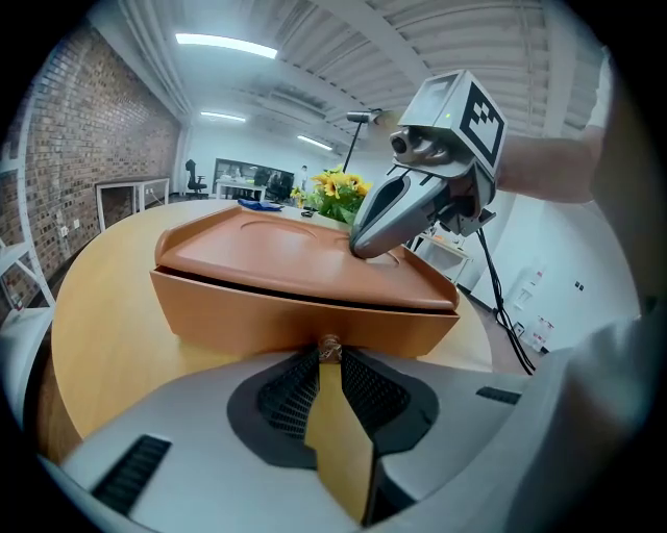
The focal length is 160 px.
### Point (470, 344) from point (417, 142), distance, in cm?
28.9 cm.

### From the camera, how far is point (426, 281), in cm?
14.3 cm.

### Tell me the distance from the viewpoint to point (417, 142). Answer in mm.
114 mm.

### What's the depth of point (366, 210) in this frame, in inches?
5.9 in.

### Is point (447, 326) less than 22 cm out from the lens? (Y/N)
Y.

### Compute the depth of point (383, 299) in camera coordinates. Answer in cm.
10.6 cm.

